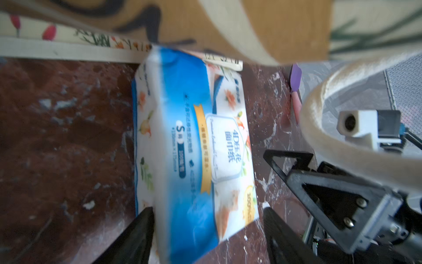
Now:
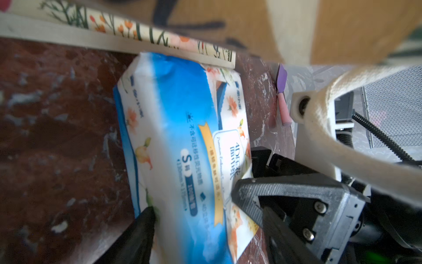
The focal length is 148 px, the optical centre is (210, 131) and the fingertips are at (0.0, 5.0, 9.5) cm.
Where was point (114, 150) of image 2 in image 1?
[130, 145]
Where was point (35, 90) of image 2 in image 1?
[72, 98]
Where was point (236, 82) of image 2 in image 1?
[235, 80]
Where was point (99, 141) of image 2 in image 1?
[118, 138]
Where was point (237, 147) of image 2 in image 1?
[236, 135]
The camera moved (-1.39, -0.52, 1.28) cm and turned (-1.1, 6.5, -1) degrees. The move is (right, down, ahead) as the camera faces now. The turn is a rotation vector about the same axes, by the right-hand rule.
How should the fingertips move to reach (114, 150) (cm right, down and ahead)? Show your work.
In image 1: (130, 145)
Lens distortion: small
Corrected for the turn = (130, 145) rotated by (1.1, -6.5, 1) degrees = (107, 141)
Shift in y = 141 − 150 = -9 px, too small to triangulate
Depth by eye ≈ 11.2 cm
Right of the camera = (x − centre x) × depth / focal length = (114 − 210) × 11.2 / 148 = -7.3 cm
Down from the camera = (y − centre y) × depth / focal length = (150 − 131) × 11.2 / 148 = 1.4 cm
Offset = (right, down, depth) − fingertips = (-7.3, 1.4, 11.2) − (0.0, 5.0, 9.5) = (-7.3, -3.6, 1.7) cm
Between the fingers? no
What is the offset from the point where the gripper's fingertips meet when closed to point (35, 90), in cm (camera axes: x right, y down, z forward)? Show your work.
In image 1: (72, 98)
Lens distortion: small
Corrected for the turn = (72, 98) rotated by (1.1, -6.5, 1) degrees = (37, 88)
Shift in x = 37 − 35 = 2 px, too small to triangulate
Depth by eye ≈ 8.5 cm
Right of the camera ≈ -10.1 cm
Down from the camera ≈ -2.2 cm
Offset = (right, down, depth) − fingertips = (-10.1, -2.2, 8.5) − (0.0, 5.0, 9.5) = (-10.1, -7.2, -1.0) cm
Between the fingers? no
